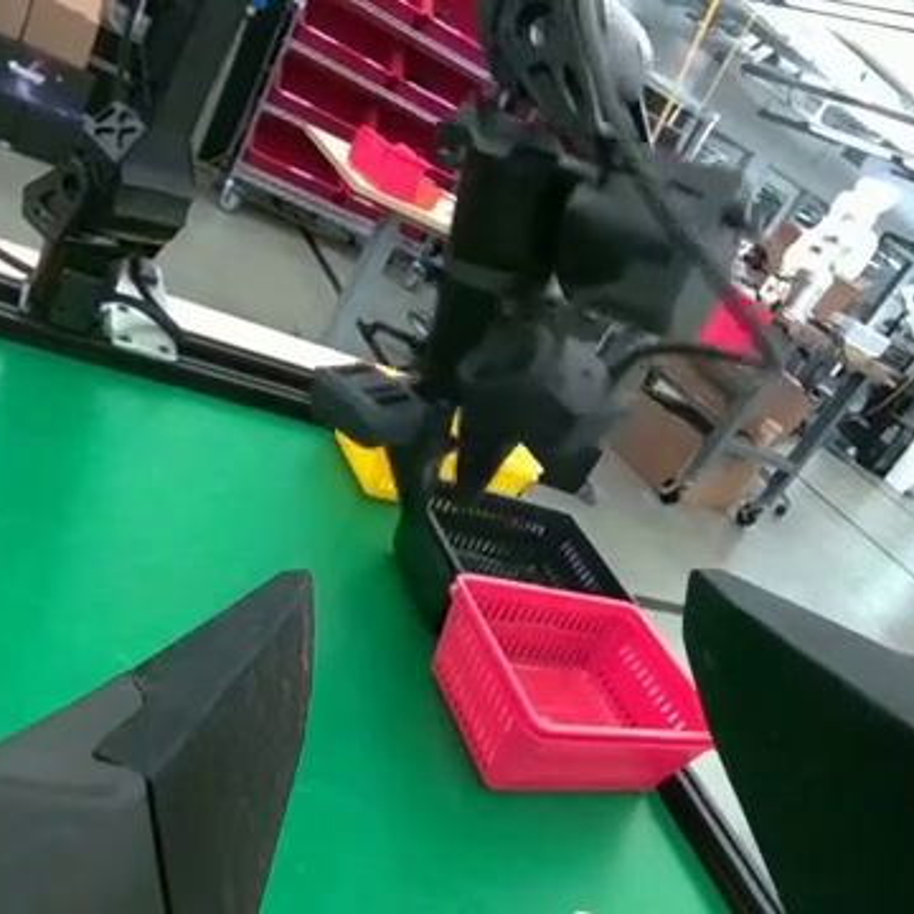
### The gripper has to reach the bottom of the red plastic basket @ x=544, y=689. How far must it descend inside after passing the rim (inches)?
2.1

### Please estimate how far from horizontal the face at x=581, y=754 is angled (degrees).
80

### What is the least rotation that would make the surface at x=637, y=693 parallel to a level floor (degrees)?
82

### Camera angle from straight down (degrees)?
68

